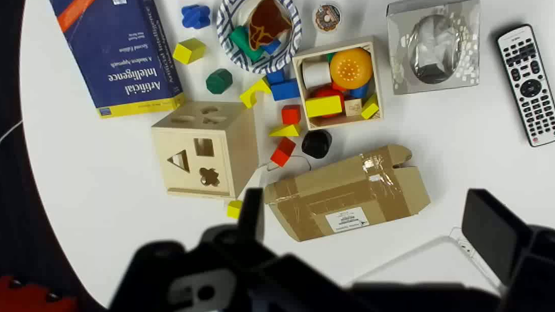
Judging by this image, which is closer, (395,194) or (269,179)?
(395,194)

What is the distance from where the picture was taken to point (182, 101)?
76.3 cm

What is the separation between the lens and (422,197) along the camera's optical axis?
70.2cm

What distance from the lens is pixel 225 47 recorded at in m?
0.67

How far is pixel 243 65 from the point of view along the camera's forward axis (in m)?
0.68

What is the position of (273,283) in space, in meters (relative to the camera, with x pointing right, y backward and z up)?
(-0.001, -0.088, -0.030)

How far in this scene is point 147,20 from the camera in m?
0.69

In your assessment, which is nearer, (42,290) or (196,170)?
(196,170)

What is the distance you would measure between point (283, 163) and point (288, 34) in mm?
240

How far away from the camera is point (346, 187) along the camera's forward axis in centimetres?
72.5

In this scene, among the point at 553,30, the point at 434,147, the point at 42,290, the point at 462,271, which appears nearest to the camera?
the point at 553,30

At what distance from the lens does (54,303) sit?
2.54 metres

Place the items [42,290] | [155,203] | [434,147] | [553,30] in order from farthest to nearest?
1. [42,290]
2. [155,203]
3. [434,147]
4. [553,30]

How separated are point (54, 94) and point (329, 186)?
65.2cm

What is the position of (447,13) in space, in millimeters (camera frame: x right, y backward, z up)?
(241, -520, 202)

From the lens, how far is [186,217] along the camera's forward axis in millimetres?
933

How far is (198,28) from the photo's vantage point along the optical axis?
2.195ft

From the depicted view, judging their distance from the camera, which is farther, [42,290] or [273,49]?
[42,290]

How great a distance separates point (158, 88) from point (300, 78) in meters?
0.28

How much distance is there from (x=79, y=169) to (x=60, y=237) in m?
0.28

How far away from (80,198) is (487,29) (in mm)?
1001

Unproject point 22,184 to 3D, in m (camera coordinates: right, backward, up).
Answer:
(-1.489, -2.240, -0.168)

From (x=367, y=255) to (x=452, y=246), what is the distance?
0.18 meters
